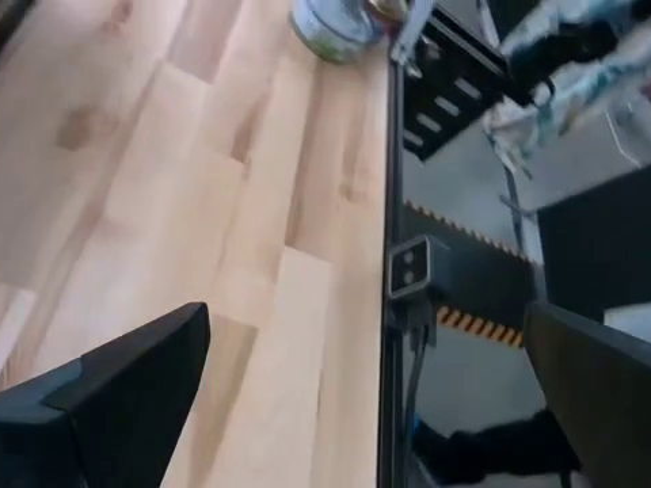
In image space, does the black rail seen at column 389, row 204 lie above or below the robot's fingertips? Above.
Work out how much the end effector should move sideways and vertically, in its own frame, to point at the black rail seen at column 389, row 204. 5 centimetres to the right / 5 centimetres down.
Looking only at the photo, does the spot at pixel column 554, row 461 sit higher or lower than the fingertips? Lower.
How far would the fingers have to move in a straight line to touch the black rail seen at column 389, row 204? 32 centimetres.
